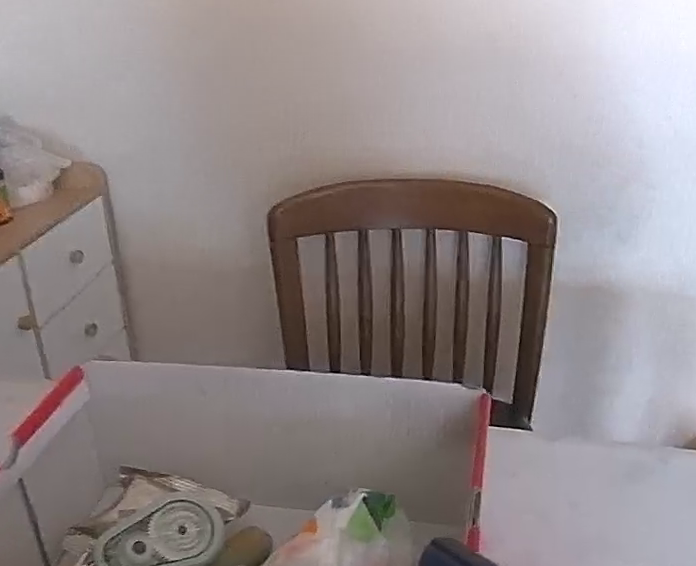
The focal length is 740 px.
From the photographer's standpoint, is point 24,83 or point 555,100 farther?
point 24,83

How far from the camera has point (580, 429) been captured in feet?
4.47

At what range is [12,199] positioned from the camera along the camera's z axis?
3.793 ft

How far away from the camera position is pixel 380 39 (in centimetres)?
114.8

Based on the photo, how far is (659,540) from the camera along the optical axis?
0.47 meters

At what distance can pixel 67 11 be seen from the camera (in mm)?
1186

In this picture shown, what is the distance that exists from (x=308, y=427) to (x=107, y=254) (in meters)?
0.94

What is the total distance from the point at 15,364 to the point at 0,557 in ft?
2.23

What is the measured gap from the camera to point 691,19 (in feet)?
3.45

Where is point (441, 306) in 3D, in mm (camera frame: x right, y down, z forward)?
(158, 37, 1249)

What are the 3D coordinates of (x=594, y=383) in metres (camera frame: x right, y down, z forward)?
(0.463, 0.172, 1.323)

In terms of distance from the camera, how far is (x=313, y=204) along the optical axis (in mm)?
1162

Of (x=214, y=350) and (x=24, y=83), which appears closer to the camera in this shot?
(x=24, y=83)

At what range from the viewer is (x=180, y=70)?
3.965 feet

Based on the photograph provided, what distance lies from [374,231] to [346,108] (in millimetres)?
205

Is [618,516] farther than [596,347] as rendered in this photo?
No

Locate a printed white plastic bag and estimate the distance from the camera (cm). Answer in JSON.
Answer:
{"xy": [344, 554], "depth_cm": 38.1}

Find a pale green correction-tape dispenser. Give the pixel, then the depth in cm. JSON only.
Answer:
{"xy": [164, 549], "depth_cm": 41.3}

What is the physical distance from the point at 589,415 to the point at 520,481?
2.888 feet
